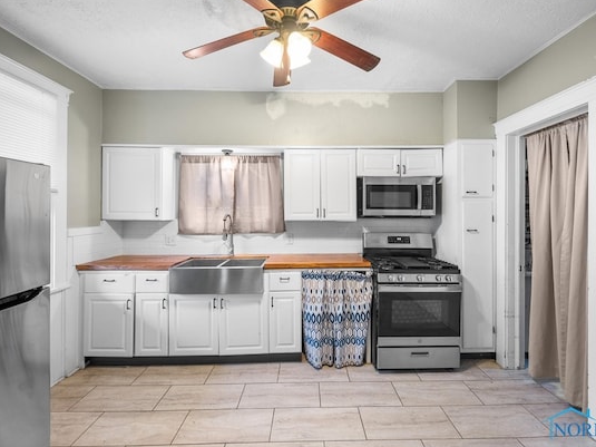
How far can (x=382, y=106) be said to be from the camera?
11.5 ft

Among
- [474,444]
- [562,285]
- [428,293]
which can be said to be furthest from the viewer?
[428,293]

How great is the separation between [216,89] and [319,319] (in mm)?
2426

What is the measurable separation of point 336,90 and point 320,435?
116 inches

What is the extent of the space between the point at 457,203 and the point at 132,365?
326cm

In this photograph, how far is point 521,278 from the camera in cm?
293

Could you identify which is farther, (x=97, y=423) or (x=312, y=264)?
(x=312, y=264)

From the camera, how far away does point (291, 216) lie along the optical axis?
135 inches

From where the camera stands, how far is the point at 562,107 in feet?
7.52

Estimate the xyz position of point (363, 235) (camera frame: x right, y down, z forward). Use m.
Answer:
(0.67, 0.12, 3.53)

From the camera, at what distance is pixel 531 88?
2.63 m

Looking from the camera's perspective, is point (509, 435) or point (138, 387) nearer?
point (509, 435)

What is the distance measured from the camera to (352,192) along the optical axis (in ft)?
11.1

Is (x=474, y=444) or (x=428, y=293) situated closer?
(x=474, y=444)

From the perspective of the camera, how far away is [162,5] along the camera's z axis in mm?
2105

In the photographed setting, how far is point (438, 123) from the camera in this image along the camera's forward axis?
3489 millimetres

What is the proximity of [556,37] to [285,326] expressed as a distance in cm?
301

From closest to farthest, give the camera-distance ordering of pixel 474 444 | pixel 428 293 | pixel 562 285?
pixel 474 444, pixel 562 285, pixel 428 293

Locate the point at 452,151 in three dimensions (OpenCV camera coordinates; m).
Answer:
(1.45, -0.67, 3.20)

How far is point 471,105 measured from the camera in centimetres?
314

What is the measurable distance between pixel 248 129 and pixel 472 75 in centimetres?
213

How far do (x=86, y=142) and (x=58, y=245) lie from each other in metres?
0.99

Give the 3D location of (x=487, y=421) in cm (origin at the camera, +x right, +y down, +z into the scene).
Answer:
(123, 128, 222)
